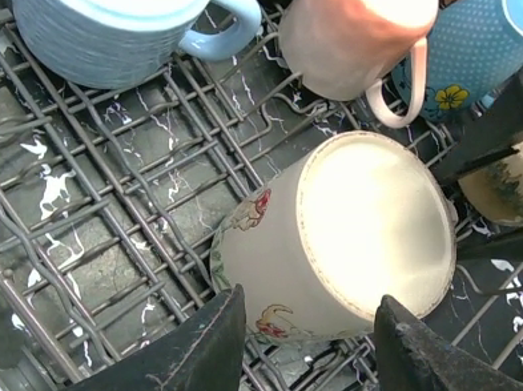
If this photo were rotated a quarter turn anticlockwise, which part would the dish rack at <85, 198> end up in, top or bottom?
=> Bottom
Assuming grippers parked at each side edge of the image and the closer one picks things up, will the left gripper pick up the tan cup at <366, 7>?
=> No
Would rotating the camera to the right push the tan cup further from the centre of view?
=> No
